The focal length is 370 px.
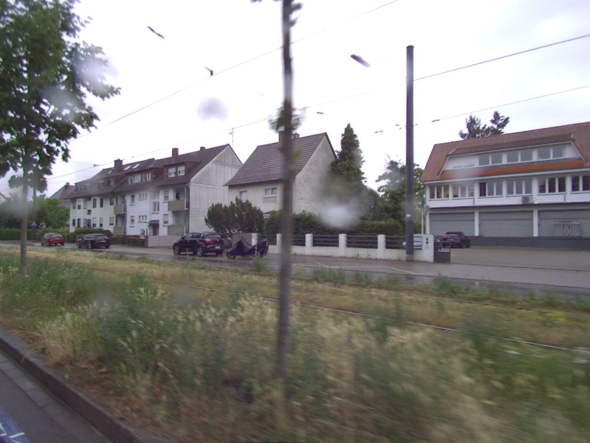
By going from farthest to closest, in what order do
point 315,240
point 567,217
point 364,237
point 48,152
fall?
point 567,217, point 315,240, point 364,237, point 48,152

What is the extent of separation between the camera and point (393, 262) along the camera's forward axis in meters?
19.9

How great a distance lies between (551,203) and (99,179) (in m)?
59.3

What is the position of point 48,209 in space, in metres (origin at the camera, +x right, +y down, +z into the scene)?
(-50.20, -2.28, 72.80)

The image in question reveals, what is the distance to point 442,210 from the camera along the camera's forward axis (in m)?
43.7

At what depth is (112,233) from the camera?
50.6 meters

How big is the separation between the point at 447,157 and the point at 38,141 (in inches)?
1687

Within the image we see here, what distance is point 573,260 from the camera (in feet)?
72.8

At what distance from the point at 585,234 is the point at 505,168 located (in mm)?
9247

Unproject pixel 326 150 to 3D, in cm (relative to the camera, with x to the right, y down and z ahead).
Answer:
(294, -661, 3519)

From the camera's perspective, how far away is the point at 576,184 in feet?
141

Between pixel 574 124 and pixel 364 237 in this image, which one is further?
pixel 574 124

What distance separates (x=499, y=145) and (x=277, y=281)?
129ft

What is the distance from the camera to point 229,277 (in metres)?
12.7

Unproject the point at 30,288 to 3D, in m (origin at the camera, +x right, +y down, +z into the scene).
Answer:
(-4.90, 1.20, 6.59)

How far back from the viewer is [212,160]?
140 feet

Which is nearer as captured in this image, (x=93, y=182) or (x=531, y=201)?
(x=531, y=201)

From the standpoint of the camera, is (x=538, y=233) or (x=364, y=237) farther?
(x=538, y=233)

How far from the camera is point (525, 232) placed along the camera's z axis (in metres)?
38.9

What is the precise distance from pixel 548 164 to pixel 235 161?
33488 mm

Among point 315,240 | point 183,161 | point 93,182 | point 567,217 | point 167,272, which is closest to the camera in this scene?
point 167,272

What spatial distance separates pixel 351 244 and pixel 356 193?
11.9 metres

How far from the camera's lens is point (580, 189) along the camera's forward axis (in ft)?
118
